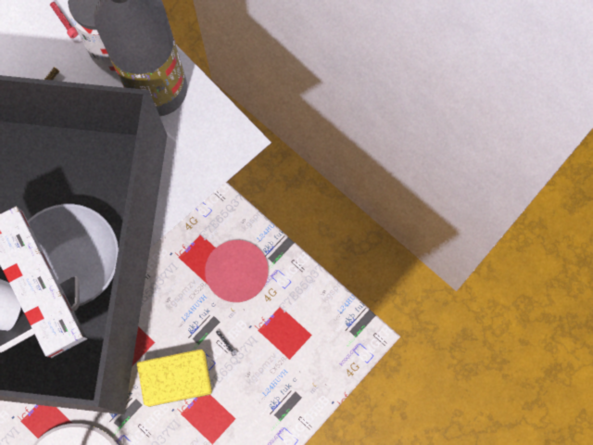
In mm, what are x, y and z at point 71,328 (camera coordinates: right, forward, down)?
(-276, 1189, 130)

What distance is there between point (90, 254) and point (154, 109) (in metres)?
0.227

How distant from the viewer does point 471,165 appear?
156.4cm

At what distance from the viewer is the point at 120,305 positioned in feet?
3.943

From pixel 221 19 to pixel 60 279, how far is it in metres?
0.788

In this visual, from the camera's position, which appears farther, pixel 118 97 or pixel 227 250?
pixel 227 250

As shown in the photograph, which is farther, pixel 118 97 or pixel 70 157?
pixel 70 157

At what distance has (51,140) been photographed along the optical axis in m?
1.395

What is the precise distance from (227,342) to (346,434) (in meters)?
0.924

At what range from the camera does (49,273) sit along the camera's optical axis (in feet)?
3.937

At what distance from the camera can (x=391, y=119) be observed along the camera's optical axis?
1.667 meters

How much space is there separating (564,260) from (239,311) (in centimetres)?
116.3

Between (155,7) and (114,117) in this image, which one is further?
(114,117)

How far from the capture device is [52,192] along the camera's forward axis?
1.375 metres

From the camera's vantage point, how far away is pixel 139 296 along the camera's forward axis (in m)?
1.316

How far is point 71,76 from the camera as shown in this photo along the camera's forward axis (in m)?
1.423

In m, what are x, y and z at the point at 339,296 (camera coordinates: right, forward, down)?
(0.060, 1.338, 0.102)
